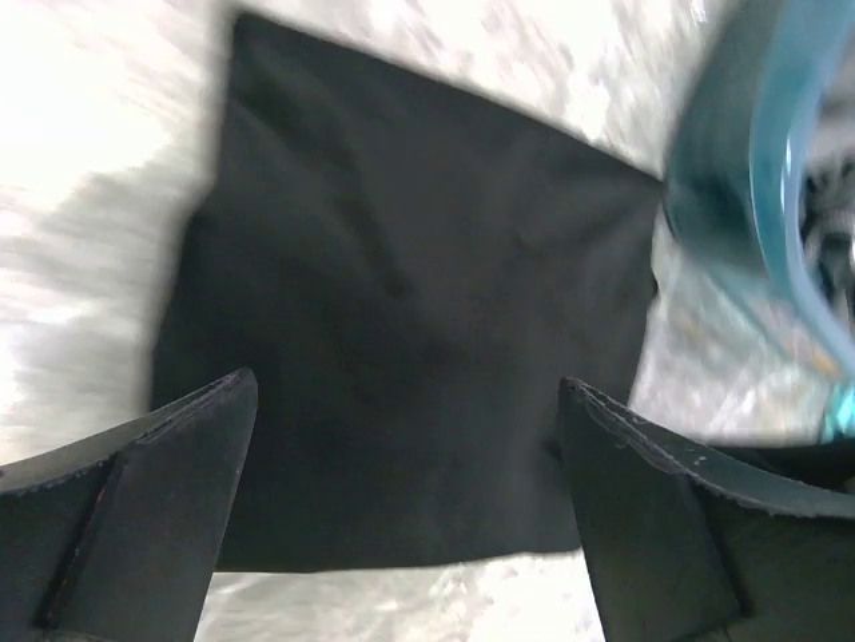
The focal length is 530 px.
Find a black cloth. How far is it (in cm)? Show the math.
Position in the image: (410, 253)
Opposite edges: (340, 568), (462, 91)
Size in the image = sqrt((462 - 340)**2 + (568 - 91)**2) = 492 px
Real size ~ 21.8 cm
Depth = focal length * real size / size in the image = 530 * 21.8 / 492 = 23.5 cm
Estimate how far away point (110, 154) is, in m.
0.171
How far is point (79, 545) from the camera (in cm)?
7.5
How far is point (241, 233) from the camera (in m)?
0.196
